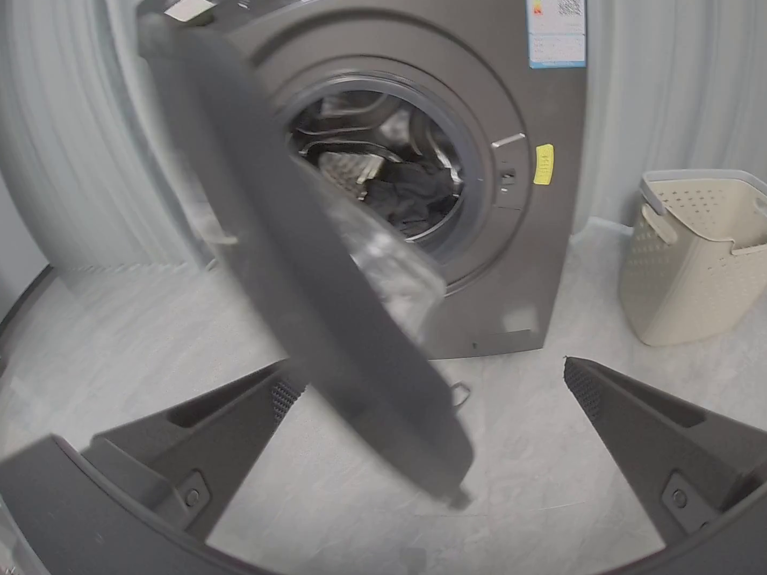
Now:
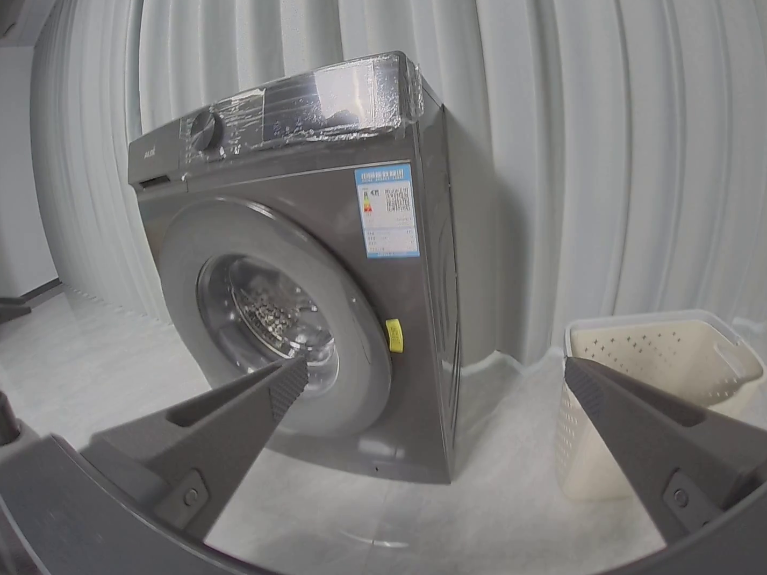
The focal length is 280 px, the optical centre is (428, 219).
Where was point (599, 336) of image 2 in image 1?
[664, 188]
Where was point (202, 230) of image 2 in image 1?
[271, 73]
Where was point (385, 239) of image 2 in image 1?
[553, 46]
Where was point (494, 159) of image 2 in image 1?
hidden
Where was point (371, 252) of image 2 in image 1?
[534, 62]
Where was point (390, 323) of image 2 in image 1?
[541, 150]
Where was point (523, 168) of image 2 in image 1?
hidden
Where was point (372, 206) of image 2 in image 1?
[542, 8]
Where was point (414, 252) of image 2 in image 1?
[579, 62]
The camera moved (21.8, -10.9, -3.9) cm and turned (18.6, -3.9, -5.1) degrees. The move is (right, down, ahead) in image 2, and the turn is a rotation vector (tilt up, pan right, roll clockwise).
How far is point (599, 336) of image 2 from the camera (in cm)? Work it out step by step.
Same point in image 1: (664, 188)
Lens distortion: too large to triangulate
Depth by eye ≈ 52.9 cm
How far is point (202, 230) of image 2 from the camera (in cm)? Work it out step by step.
Same point in image 1: (271, 73)
Lens distortion: too large to triangulate
Depth by eye ≈ 38.7 cm
